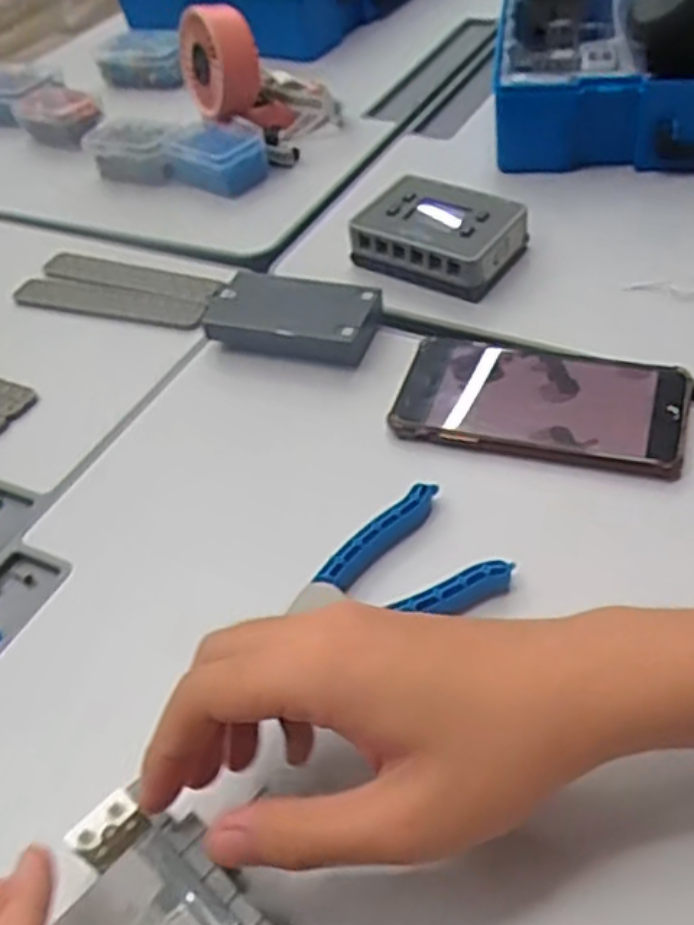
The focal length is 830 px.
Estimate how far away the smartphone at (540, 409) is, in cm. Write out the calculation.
Opposite edges: (401, 385), (686, 428)
Real span across the line of sight ≈ 16.2 cm
Span in the image = √((686 - 401)² + (428 - 385)²) = 288 px
Depth = focal length · real span / span in the image = 830 · 16.2 / 288 = 46.7 cm
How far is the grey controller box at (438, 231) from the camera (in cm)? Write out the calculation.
Opposite edges: (361, 210), (518, 260)
Real span across the line of sight ≈ 11.1 cm
Span in the image = √((518 - 361)² + (260 - 210)²) = 165 px
Depth = focal length · real span / span in the image = 830 · 11.1 / 165 = 55.8 cm
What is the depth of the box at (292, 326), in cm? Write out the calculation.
Opposite edges: (207, 305), (376, 331)
Real span across the line of sight ≈ 10.7 cm
Span in the image = √((376 - 207)² + (331 - 305)²) = 171 px
Depth = focal length · real span / span in the image = 830 · 10.7 / 171 = 51.9 cm
